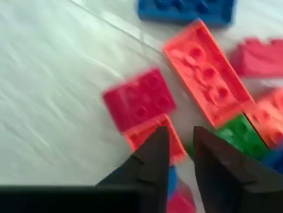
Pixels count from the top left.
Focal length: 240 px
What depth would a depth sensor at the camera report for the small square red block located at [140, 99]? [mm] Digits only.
161

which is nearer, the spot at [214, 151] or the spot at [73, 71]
spot at [214, 151]

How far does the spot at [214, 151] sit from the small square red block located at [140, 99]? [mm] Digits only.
88

